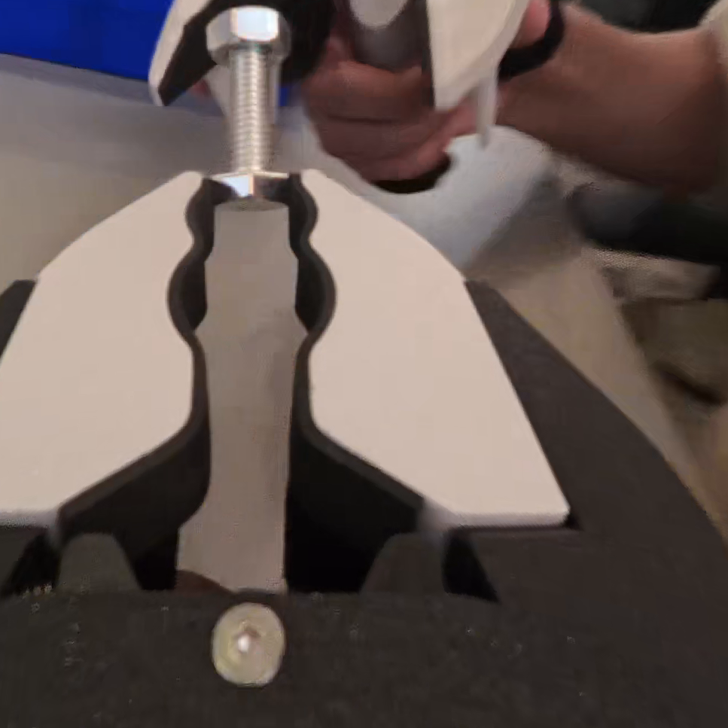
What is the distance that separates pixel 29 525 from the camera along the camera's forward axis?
0.204 feet

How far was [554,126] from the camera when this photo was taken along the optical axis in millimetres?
336

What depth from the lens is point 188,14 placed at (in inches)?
5.31

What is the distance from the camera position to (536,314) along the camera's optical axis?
321 mm

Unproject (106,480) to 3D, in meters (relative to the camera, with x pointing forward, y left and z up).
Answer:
(0.066, 0.028, -0.012)

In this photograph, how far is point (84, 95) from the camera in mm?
353

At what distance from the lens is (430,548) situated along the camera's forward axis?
67mm

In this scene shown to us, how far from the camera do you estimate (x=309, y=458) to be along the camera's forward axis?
75 millimetres

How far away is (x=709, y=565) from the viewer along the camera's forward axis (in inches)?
2.81

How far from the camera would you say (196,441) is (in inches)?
2.86

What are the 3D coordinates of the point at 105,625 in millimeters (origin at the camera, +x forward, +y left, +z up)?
(54, 22, -21)

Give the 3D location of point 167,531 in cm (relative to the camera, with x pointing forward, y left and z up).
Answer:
(7.8, 2.5, -2.0)
